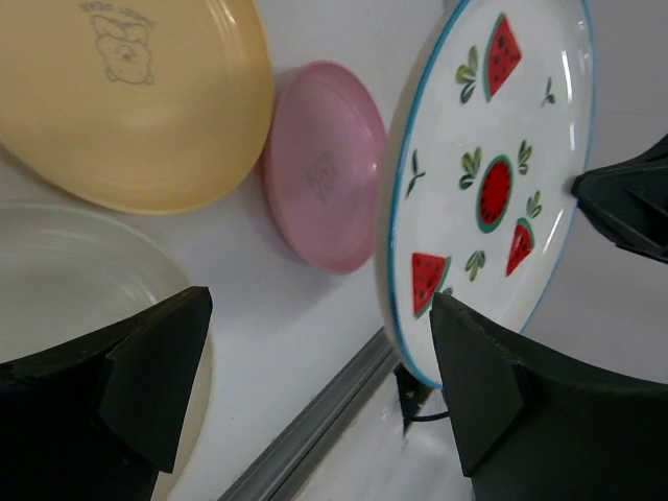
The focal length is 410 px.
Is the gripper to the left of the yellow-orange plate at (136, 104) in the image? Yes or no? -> No.
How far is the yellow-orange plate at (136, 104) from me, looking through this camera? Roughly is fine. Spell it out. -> Twenty-five centimetres.
